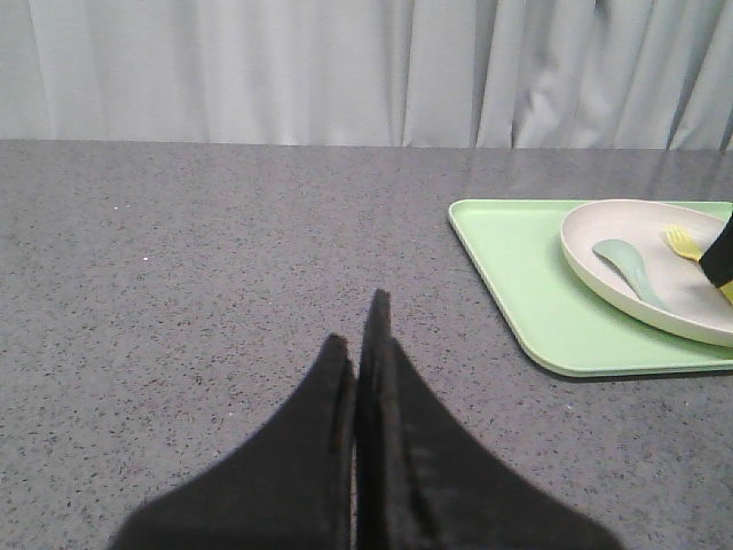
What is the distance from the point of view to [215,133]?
0.731 metres

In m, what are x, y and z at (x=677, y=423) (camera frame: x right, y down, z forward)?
(0.207, 0.116, 0.377)

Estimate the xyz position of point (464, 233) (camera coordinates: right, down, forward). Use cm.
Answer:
(9.9, -1.7, 57.2)

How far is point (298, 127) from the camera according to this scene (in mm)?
748

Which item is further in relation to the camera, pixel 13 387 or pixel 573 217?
pixel 573 217

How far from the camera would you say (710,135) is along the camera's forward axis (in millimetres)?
870

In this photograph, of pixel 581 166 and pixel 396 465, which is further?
pixel 581 166

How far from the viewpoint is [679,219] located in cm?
60.0

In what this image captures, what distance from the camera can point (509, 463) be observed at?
0.337 metres

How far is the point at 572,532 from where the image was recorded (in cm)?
5.9

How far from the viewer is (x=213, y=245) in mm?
519

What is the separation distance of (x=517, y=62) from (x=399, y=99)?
0.534ft

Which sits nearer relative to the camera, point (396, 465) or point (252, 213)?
point (396, 465)

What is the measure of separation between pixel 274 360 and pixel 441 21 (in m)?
0.496

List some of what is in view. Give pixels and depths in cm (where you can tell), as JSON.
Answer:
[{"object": "tray", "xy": [515, 275], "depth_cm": 51.3}, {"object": "fork", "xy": [685, 241], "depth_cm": 58.4}, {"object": "plate", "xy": [617, 287]}]

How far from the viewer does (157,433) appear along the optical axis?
0.336 metres

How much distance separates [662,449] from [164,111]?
0.634 m

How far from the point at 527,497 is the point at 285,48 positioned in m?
0.694
